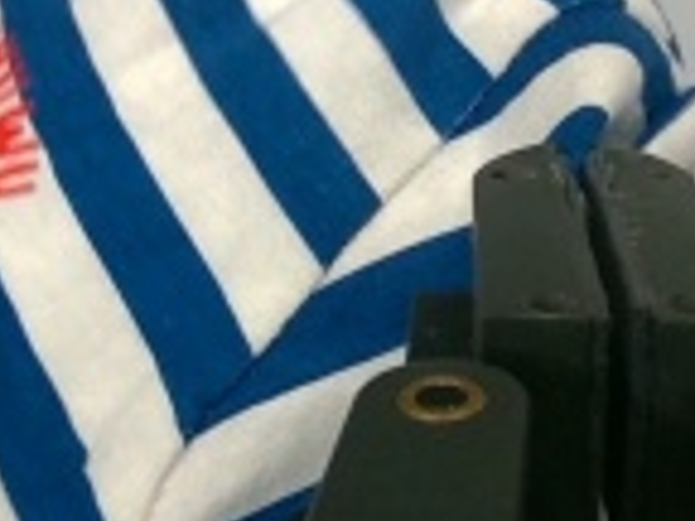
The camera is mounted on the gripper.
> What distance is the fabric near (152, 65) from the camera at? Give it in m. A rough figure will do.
0.16 metres.
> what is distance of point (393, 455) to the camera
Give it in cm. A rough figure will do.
7 centimetres.
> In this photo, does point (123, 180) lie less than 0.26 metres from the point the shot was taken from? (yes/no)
Yes.
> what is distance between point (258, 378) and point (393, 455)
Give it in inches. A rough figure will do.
2 inches.
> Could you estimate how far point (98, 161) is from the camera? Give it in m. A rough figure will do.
0.15 metres.
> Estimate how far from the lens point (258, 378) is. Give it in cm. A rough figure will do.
12 centimetres.
